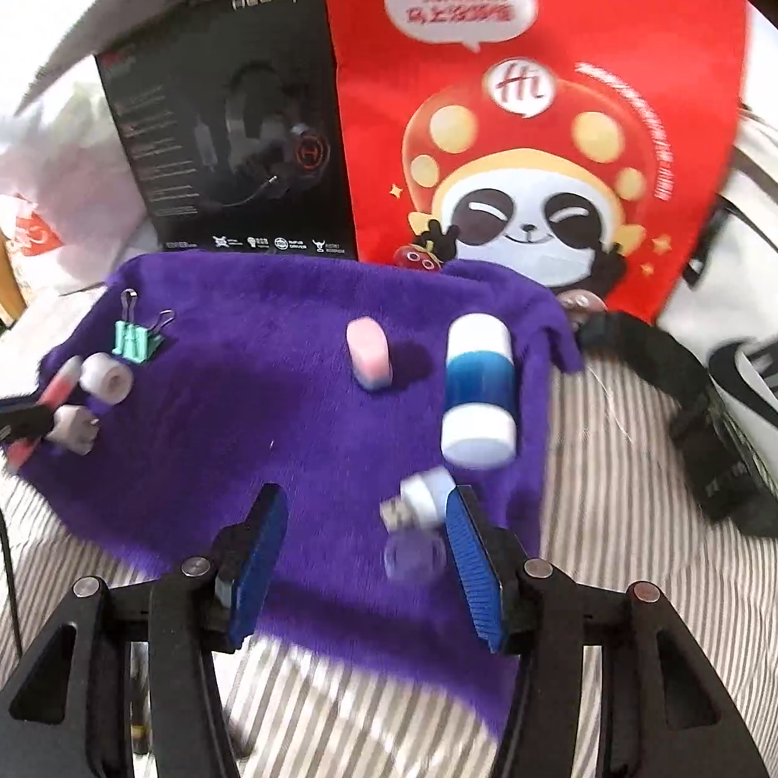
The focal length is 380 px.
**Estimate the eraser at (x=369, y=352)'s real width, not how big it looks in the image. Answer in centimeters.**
2.1 centimeters

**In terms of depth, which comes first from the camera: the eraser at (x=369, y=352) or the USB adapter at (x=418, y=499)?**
The USB adapter

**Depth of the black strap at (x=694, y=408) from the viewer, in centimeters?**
16.4 centimeters

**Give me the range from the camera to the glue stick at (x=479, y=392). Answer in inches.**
6.8 inches

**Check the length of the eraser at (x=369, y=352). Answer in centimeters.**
3.9 centimeters

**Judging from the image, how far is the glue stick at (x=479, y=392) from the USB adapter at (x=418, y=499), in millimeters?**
56 millimeters

